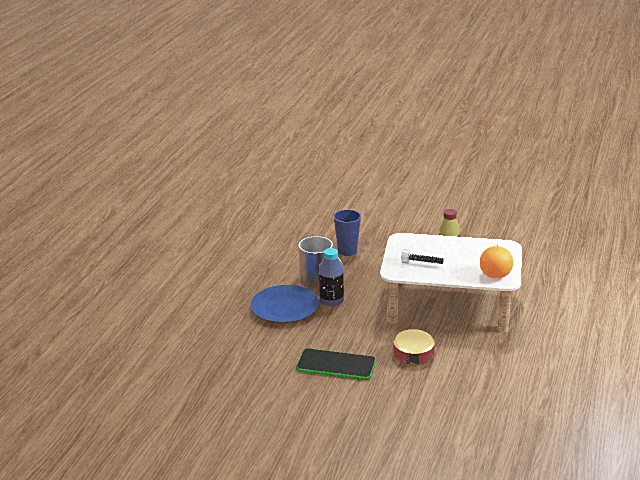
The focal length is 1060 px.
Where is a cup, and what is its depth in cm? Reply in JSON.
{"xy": [347, 231], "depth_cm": 251.1}
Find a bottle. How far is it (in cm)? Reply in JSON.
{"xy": [331, 279], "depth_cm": 232.8}
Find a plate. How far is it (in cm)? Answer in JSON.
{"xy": [284, 303], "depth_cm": 236.8}
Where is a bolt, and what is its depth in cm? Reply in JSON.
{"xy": [420, 258], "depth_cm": 227.2}
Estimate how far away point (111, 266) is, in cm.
253.3
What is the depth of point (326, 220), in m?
2.712
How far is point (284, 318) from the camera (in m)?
2.303
